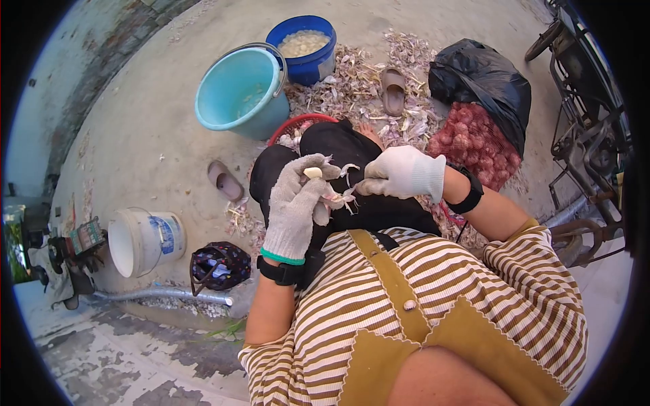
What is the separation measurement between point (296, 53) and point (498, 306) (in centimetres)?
88.6

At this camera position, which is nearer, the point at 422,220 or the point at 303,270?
the point at 303,270

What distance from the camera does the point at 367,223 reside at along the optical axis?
0.366 m

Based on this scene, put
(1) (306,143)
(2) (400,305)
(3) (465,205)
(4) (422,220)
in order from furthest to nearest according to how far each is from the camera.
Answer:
(1) (306,143), (4) (422,220), (3) (465,205), (2) (400,305)

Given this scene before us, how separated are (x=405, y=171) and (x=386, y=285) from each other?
14.3 centimetres

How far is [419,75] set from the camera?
72.3 centimetres

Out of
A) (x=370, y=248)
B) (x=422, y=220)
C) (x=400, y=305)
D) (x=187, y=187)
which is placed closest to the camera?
(x=400, y=305)

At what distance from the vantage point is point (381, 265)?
23.2cm

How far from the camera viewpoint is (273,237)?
267 millimetres

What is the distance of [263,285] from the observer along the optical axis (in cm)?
27.9

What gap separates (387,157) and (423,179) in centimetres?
5.7

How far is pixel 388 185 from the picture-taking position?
0.896ft

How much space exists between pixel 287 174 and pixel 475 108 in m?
0.700

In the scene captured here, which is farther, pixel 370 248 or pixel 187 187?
pixel 187 187

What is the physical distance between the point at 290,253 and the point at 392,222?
19.2 centimetres

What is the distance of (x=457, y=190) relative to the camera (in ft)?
0.740

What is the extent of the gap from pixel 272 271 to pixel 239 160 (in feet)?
2.422

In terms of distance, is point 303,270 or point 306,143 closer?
point 303,270

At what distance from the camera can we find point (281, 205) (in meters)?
0.258

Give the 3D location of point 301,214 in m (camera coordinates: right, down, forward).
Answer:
(-0.023, 0.011, 0.255)

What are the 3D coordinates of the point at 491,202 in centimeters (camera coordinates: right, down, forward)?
(22.9, -0.4, 21.0)

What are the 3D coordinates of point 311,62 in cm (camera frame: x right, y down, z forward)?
(-3.1, -49.3, 59.3)

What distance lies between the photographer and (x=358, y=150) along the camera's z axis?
0.411m
